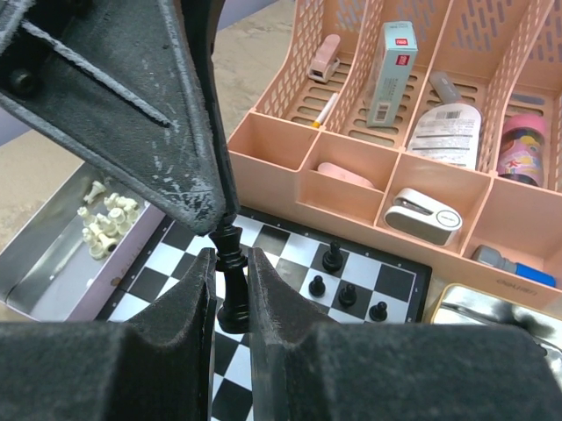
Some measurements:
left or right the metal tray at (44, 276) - Left.
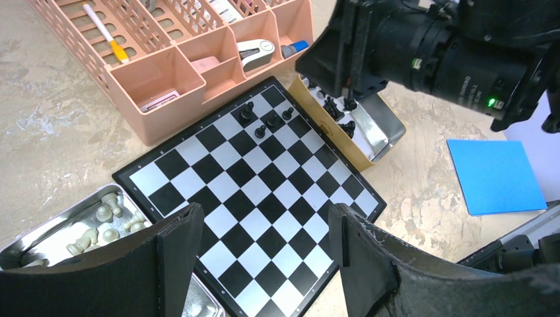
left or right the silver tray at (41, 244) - Left.
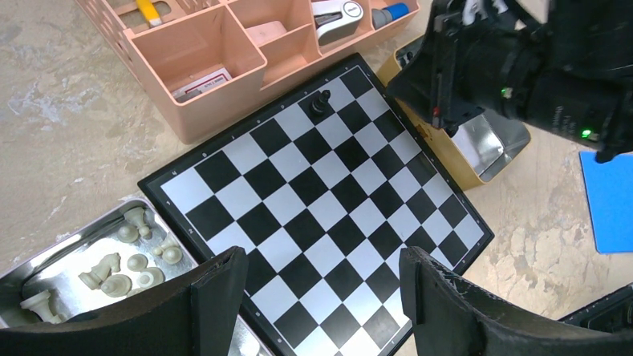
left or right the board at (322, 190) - Left.
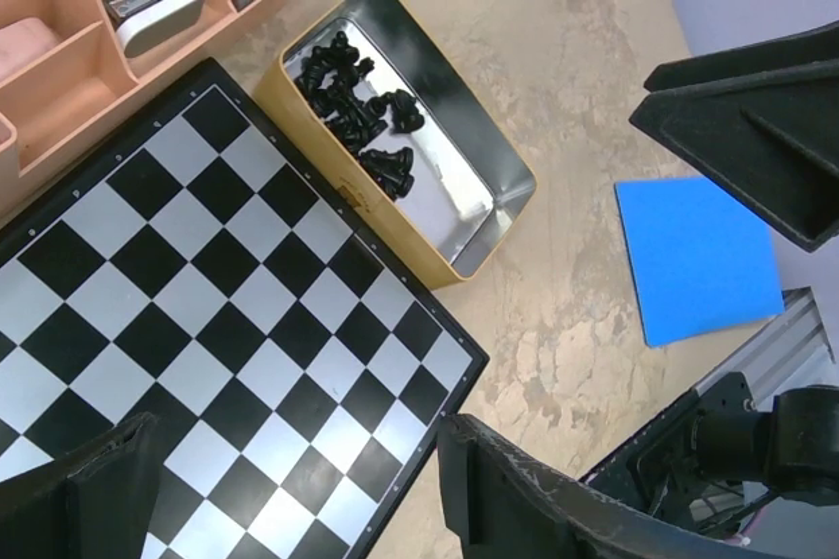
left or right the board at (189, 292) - Left.
